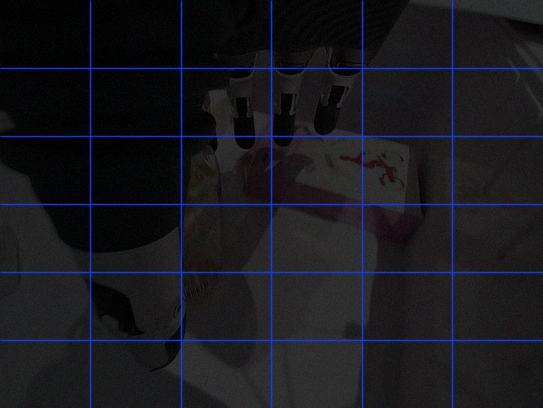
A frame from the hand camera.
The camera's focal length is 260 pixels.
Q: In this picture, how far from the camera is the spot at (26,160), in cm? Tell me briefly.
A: The z-distance from the camera to the spot at (26,160) is 4.2 centimeters.
